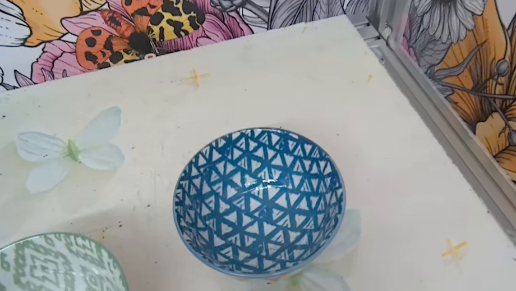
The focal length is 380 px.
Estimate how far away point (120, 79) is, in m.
0.43
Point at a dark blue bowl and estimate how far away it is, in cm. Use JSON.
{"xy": [259, 205], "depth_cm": 30.5}
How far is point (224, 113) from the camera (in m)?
0.39
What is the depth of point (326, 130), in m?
0.37
